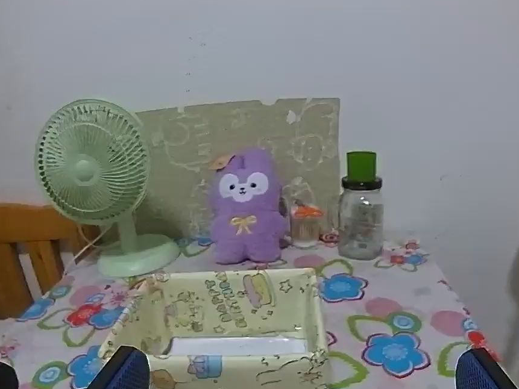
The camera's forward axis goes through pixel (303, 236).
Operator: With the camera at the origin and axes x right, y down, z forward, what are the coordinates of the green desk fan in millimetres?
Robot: [-325, -132, 499]
